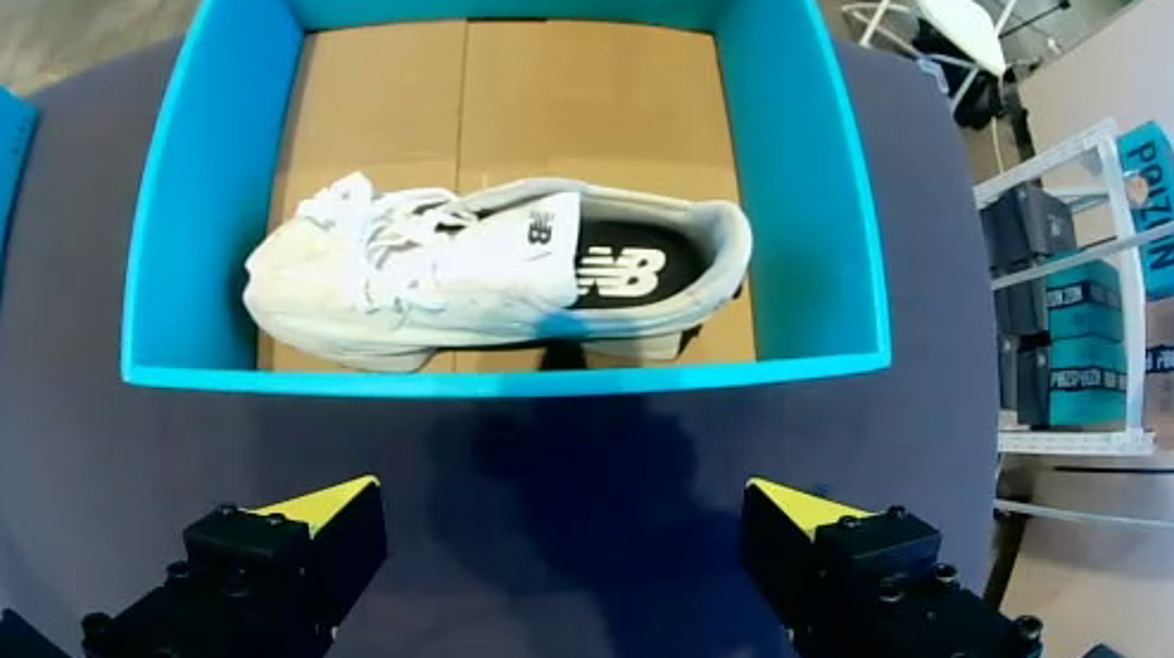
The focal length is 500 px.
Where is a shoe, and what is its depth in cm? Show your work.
Location: (371, 281)
Endpoints: (494, 346), (498, 189)
Size in pixels = √((498 - 494)² + (346 - 189)²) = 157 px
Physical size ≈ 7.6 cm
Distance from the camera = focal length × physical size / size in pixels = 500 × 7.6 / 157 = 24.2 cm
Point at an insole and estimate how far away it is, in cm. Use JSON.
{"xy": [630, 267], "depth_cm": 28.8}
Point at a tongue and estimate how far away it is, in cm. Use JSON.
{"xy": [514, 250], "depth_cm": 21.7}
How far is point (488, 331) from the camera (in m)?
0.23
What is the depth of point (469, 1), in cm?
33.5
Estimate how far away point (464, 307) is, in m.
0.22
